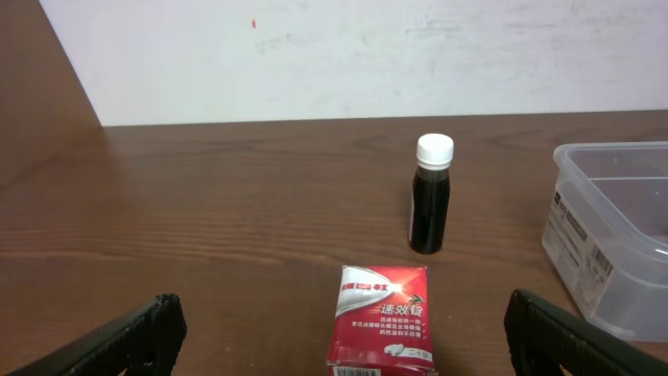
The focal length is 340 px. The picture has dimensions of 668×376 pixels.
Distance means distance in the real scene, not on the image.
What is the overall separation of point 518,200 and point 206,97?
51.5 centimetres

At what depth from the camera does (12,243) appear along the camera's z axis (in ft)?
1.257

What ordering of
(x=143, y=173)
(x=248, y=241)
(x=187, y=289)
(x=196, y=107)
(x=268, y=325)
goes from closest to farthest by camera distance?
1. (x=268, y=325)
2. (x=187, y=289)
3. (x=248, y=241)
4. (x=143, y=173)
5. (x=196, y=107)

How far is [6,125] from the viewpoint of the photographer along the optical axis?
0.496 m

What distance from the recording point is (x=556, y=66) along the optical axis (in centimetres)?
51.9

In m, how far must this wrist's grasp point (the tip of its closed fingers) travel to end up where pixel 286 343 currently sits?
0.194

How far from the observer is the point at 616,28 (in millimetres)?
486

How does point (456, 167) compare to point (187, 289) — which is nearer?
point (187, 289)

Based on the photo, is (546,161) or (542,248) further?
(546,161)

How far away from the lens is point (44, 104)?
0.545 metres

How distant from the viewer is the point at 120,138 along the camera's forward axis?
601 mm

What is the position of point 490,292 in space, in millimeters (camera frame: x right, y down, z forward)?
(132, 89, 289)

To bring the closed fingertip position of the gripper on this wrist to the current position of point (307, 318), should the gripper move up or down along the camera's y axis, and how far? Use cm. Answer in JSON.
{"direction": "down", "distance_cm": 7.4}

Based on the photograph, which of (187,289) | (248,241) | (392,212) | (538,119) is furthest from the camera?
(538,119)

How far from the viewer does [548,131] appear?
20.29 inches

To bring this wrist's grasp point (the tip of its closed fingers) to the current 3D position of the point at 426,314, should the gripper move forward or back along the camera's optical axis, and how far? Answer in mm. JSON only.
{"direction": "forward", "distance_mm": 109}

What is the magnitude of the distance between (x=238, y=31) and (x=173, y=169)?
9.32 inches

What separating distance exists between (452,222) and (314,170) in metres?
0.195

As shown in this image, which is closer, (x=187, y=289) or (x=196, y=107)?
(x=187, y=289)

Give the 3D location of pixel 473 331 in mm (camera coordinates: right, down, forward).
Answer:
(107, 111, 262)

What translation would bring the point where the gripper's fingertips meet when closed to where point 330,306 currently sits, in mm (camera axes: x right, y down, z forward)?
(-4, 66, 193)

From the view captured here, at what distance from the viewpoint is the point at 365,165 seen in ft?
1.540

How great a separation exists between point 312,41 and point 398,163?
0.782 ft

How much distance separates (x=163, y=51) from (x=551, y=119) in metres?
0.645

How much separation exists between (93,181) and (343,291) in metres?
0.446

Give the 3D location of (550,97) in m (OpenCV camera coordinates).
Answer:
(0.348, -0.148, 0.545)

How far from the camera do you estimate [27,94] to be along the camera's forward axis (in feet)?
1.707
